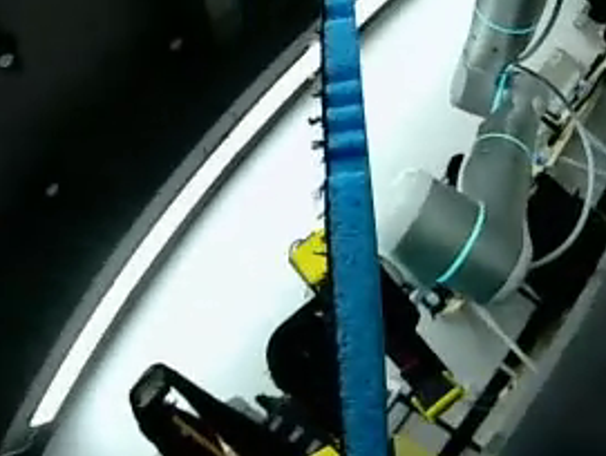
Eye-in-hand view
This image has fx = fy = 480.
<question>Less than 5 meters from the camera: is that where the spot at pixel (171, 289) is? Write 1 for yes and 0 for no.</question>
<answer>1</answer>
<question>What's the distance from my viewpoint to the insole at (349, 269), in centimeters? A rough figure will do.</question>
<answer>I'd estimate 7 centimeters.</answer>
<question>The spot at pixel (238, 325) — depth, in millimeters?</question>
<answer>3226 millimeters or so.</answer>
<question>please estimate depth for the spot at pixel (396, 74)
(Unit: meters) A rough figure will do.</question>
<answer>I'd estimate 3.52 meters.</answer>
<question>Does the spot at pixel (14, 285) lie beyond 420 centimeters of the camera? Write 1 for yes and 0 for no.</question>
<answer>0</answer>
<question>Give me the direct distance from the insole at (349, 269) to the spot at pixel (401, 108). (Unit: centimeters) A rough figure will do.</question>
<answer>That's roughly 358 centimeters.</answer>
